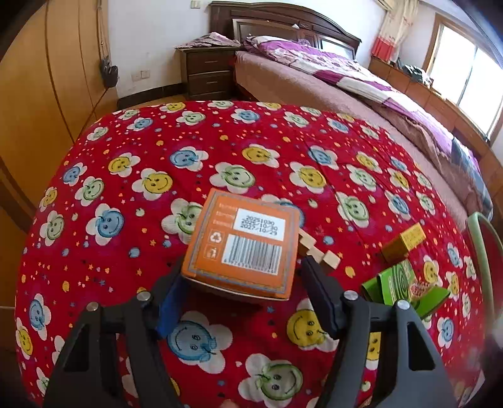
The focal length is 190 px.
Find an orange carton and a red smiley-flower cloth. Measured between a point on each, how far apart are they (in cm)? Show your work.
Orange carton: at (241, 251), depth ≈ 8.9 cm
Red smiley-flower cloth: at (119, 208), depth ≈ 13.7 cm
Gap in the image plane ≈ 10.8 cm
Depth gap = 13.7 - 8.9 = 4.8 cm
Straight-line distance = √(gap in the image plane² + depth gap²) = √(10.8² + 4.8²) = 11.8 cm
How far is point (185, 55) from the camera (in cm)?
107.2
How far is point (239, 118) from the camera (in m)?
0.236
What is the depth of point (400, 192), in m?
0.186
